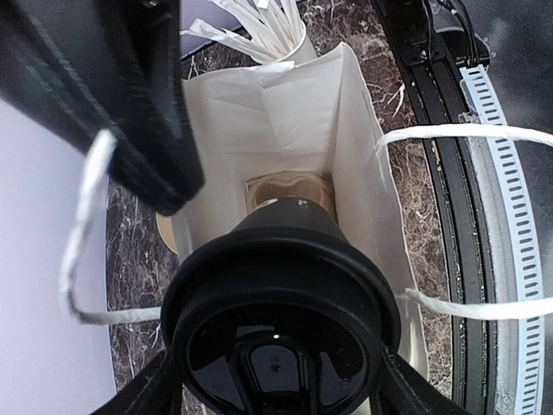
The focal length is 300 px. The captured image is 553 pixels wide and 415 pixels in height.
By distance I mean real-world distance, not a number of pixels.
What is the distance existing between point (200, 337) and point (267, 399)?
0.034m

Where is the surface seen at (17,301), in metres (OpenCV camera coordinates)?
(-0.533, 0.196, 0.448)

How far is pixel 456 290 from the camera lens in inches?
11.90

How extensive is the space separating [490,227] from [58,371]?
33.28 inches

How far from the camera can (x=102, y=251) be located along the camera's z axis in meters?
0.669

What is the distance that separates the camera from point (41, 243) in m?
0.529

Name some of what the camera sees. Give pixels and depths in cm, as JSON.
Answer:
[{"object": "black lid", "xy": [281, 320], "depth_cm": 7.8}]

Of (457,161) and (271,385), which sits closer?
(271,385)

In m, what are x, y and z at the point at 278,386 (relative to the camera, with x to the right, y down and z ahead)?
(0.003, 0.058, 0.085)

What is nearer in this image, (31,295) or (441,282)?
(441,282)

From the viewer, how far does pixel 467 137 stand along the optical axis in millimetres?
320

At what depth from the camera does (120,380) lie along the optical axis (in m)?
0.565

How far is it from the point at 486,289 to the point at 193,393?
353mm

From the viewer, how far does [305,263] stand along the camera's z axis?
0.084m

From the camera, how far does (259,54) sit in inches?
13.67

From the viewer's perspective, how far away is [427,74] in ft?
1.179

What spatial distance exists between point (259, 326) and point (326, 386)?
0.032 metres
